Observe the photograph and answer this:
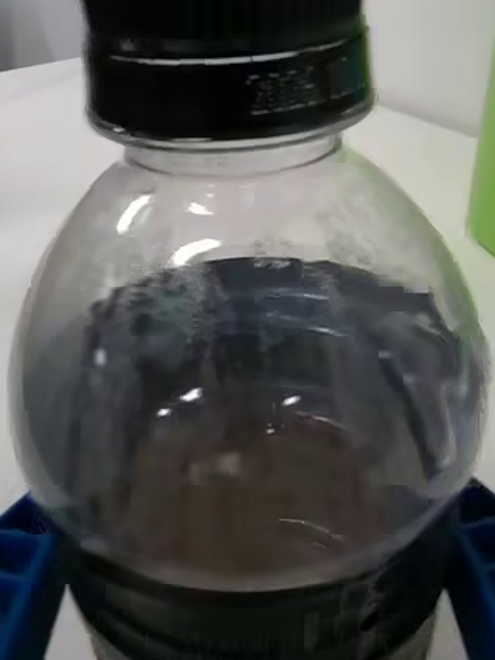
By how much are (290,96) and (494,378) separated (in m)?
0.22

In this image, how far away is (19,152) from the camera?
0.49m

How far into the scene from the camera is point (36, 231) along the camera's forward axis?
38.5 centimetres

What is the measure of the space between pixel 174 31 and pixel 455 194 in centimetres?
37.4

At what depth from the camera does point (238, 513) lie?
7.9 centimetres

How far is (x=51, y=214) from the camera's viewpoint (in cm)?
40.2

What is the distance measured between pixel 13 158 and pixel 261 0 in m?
0.47

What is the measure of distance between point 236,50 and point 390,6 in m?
0.52

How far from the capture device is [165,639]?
92 mm

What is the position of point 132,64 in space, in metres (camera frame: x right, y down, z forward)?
(-0.014, -0.033, 0.073)

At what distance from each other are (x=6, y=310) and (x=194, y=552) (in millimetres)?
266

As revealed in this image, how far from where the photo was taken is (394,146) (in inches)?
18.92

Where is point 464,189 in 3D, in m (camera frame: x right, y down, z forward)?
(0.149, -0.097, 0.414)

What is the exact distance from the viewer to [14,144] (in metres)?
0.51

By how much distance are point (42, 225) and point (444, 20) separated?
353 mm

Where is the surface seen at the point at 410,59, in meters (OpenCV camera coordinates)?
(0.142, -0.236, 0.516)

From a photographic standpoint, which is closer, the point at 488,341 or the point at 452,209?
the point at 488,341

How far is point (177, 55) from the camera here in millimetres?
70

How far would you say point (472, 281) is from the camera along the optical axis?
1.063ft
